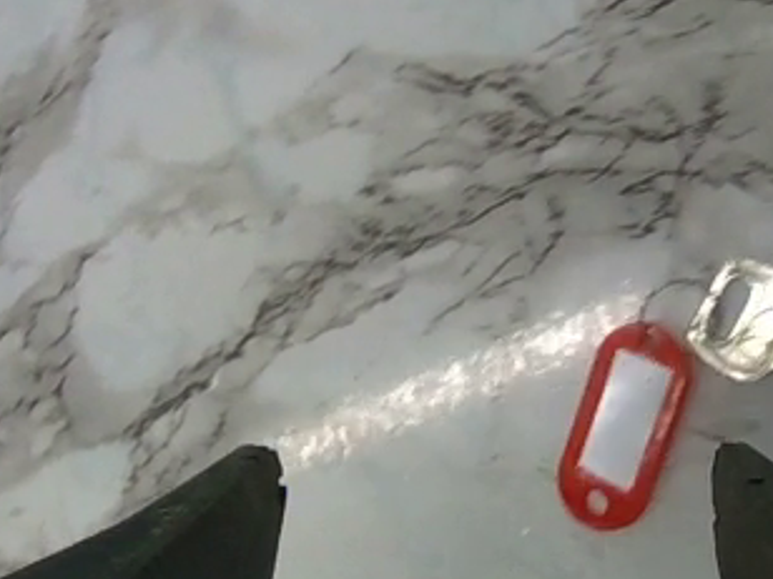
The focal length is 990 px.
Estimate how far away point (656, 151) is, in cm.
21.9
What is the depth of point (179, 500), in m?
0.12
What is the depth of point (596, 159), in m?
0.22
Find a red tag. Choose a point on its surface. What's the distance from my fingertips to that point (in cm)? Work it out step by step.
Where the fingertips would meet: pixel (490, 471), depth ≈ 14.9 cm
Red tag: pixel (638, 384), depth ≈ 22.1 cm
Forward = object depth - fingertip depth = 22.1 - 14.9 = 7.2 cm
Right of the fingertips ≈ 3.0 cm
Down from the fingertips ≈ -1.0 cm
Straight-line distance = √(forward² + right² + down²) = √(7.2² + 3.0² + (-1.0)²) = 7.9 cm
